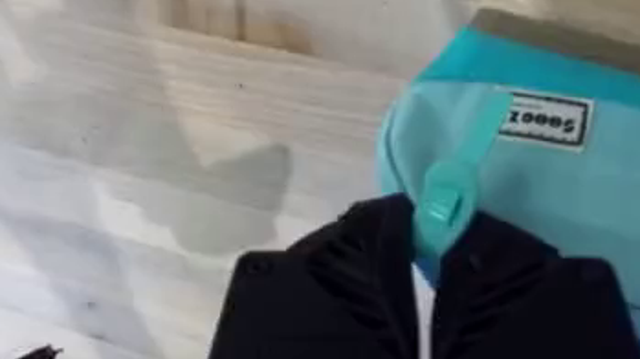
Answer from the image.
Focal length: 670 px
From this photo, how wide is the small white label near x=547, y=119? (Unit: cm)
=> 1.6 cm.
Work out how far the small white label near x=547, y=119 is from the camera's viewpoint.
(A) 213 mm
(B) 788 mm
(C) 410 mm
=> (A)
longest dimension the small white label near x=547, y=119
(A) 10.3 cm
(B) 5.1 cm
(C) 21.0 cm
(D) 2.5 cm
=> (D)
